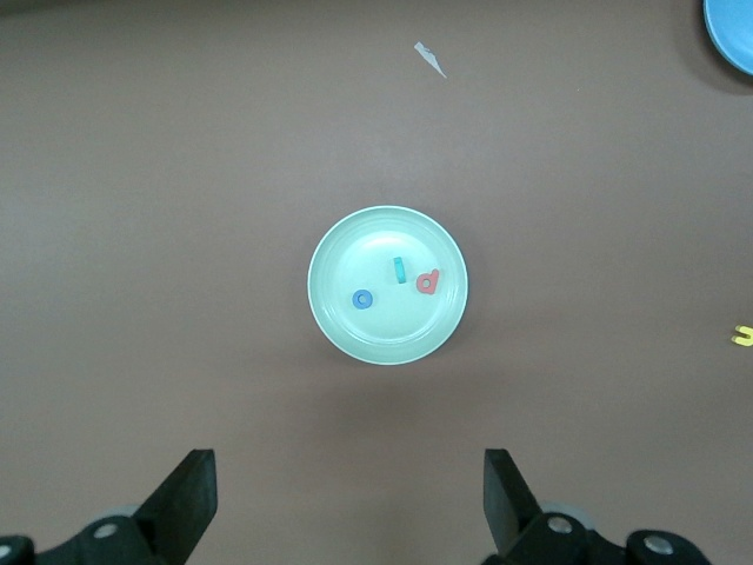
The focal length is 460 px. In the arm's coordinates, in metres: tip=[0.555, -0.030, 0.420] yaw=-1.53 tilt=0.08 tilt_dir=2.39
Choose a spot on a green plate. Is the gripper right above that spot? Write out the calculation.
Green plate: at (385, 320)
Where the gripper would land: (391, 288)
Error right in the image ≈ -0.008 m
Error up in the image ≈ -0.041 m
Image right, in the arm's axes = (cos(yaw), sin(yaw)) = (cos(-1.53), sin(-1.53)) = (0.041, -0.999)
Image up, in the arm's axes = (-sin(yaw), cos(yaw)) = (0.999, 0.041)
Move = error right × image right + error up × image up = -0.008 × (0.041, -0.999) + (-0.041) × (0.999, 0.041) = (-0.041, 0.006) m
New position = tip + move = (0.555, -0.030) + (-0.041, 0.006) = (0.514, -0.024) m
Distance to move = √((-0.041)² + 0.006²) = 0.041 m
Lined up (within 0.02 m)? 0.041 ≥ 0.02, so no
